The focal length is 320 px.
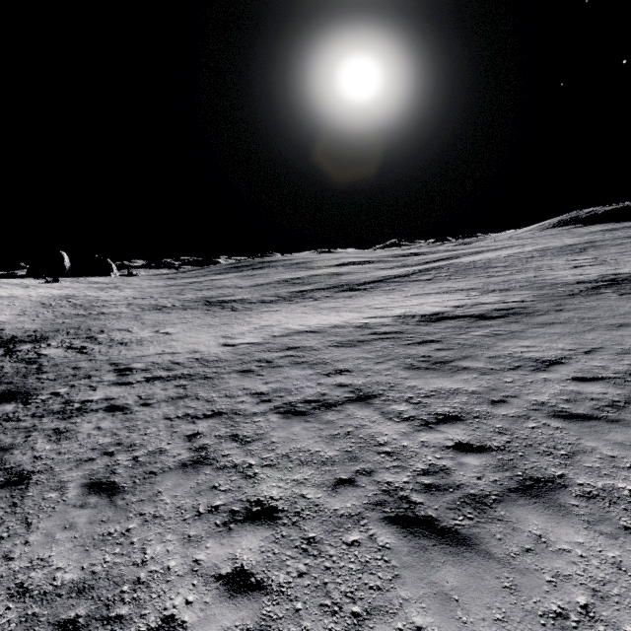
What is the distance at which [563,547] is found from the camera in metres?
3.66

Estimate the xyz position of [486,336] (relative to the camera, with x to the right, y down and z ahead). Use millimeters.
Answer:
(6311, 782, 11641)

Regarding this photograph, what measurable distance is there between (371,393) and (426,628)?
541cm

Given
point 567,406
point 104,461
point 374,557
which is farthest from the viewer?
point 104,461

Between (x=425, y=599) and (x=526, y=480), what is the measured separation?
2468 mm

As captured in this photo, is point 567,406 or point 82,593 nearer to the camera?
point 82,593

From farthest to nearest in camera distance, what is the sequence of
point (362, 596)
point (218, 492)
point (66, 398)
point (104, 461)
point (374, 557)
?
point (66, 398) → point (104, 461) → point (218, 492) → point (374, 557) → point (362, 596)

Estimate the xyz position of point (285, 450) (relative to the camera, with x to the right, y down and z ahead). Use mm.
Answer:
(-609, 2726, 6391)

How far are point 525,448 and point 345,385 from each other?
4.63 metres

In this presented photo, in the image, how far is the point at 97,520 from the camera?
5191 millimetres

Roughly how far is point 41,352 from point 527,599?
81.2 feet

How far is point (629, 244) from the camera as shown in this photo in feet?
87.8

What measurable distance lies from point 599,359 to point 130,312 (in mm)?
34178

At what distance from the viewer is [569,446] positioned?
528 cm

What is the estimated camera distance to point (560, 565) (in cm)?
347

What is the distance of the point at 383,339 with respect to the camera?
13477 mm

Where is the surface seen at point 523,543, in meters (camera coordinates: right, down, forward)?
(2.48, 2.73, 3.78)

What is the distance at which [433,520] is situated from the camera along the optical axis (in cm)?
428

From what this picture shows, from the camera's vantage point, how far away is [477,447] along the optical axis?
560cm

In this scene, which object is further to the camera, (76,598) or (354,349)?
(354,349)

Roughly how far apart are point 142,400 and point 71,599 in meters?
6.80

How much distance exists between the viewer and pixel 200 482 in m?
5.76

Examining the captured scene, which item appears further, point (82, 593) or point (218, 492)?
point (218, 492)
